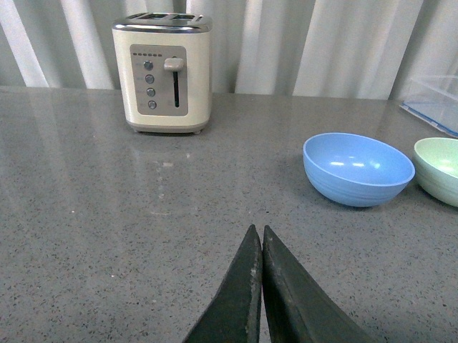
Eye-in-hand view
How wide do my fingers need to spread to hold the blue bowl at (358, 168)? Tell me briefly. -> roughly 115 millimetres
Estimate the distance between the camera and the blue bowl at (358, 168). Tell me briefly. -> Somewhere near 401 millimetres.
